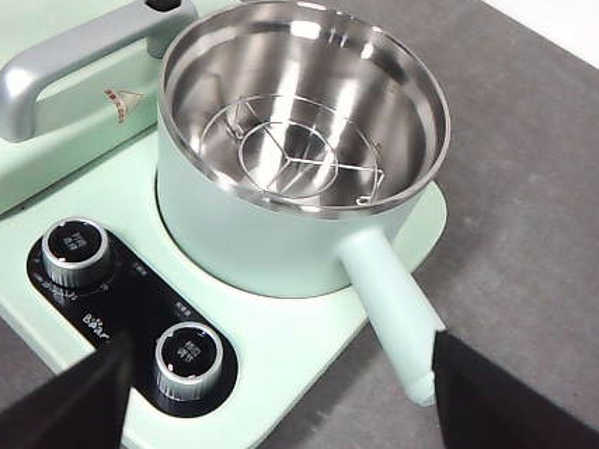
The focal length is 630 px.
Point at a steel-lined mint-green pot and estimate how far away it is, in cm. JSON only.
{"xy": [303, 124], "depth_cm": 39.5}
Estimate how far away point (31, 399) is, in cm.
9.5
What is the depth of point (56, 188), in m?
0.373
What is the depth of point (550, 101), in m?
0.604
